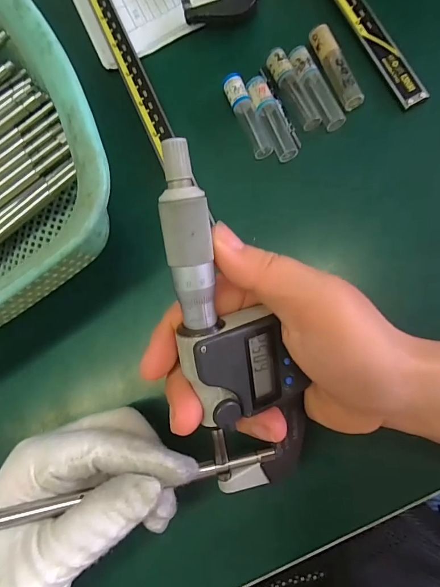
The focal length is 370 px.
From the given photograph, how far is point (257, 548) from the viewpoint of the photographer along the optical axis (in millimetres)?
214

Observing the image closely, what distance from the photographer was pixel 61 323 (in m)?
0.250

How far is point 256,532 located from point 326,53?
0.984ft

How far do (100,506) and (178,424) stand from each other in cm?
4.9

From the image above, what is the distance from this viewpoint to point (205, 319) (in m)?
0.146

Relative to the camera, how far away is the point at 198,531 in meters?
0.221

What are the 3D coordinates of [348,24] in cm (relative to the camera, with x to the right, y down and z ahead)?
(8.5, -17.8, 24.4)

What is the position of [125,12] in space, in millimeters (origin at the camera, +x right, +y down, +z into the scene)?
(-68, -202, 265)

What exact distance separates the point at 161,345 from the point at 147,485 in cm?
5.9

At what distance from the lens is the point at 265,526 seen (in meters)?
0.219

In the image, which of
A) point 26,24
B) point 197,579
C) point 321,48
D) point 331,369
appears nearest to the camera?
point 331,369

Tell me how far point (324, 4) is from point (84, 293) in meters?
0.252

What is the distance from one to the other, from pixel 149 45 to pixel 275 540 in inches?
13.10

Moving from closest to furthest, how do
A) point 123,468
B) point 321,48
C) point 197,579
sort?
point 123,468, point 197,579, point 321,48

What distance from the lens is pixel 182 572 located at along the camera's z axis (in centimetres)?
21.6

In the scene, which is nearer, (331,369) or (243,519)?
(331,369)

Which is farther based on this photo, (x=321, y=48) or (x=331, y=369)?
(x=321, y=48)

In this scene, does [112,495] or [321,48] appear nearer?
[112,495]

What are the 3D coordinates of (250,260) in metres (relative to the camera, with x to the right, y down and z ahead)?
(0.012, -0.013, 0.142)

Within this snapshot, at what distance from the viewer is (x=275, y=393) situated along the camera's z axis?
0.163m

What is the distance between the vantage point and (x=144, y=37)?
262 millimetres

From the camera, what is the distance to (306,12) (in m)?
0.254

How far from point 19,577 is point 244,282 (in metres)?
0.146
